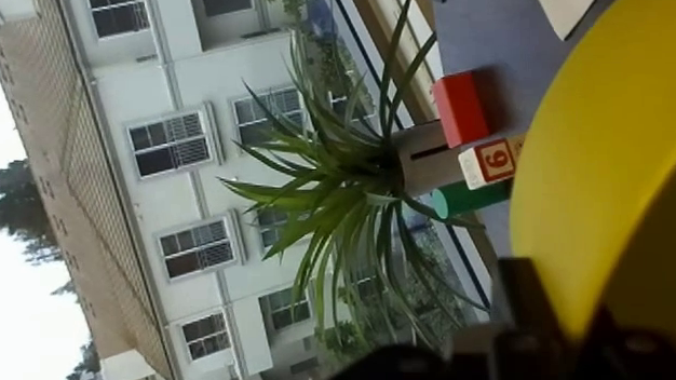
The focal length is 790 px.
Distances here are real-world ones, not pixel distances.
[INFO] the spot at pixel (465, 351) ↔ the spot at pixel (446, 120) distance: 0.580 m
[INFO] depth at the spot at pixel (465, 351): 0.131 m
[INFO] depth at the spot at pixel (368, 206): 1.032 m
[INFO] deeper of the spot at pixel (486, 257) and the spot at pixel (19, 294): the spot at pixel (19, 294)
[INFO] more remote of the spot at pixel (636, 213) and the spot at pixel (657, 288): the spot at pixel (657, 288)
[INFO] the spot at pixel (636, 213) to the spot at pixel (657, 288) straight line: 0.117 m
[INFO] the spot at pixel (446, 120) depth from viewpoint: 0.700 m
